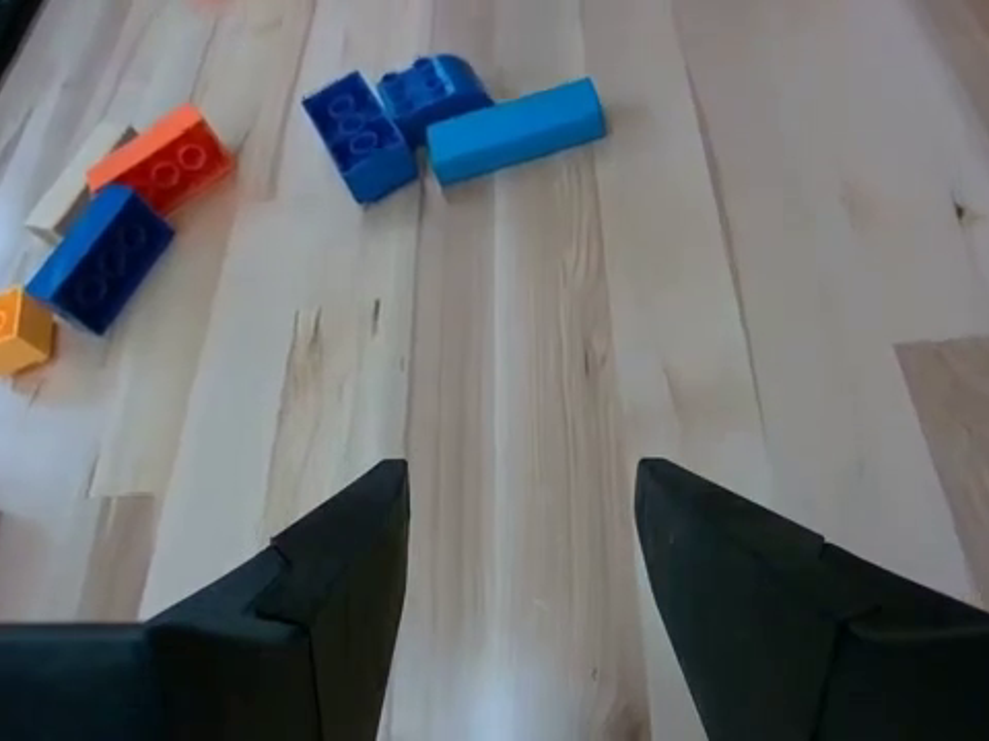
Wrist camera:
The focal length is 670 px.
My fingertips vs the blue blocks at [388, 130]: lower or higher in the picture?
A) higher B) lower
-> B
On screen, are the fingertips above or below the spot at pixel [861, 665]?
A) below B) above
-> B
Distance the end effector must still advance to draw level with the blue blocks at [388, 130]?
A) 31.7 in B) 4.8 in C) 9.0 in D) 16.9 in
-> C
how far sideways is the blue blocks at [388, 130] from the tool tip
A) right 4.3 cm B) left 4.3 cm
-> B
